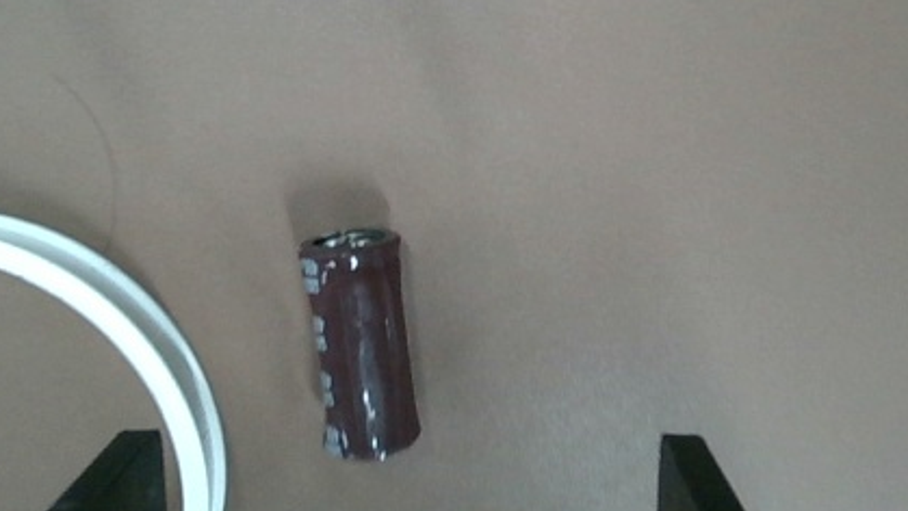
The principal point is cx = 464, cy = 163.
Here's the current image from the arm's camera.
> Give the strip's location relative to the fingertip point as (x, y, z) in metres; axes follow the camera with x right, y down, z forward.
[-0.093, -0.022, 0.068]
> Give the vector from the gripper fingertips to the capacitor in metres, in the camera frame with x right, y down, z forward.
[-0.019, -0.011, 0.070]
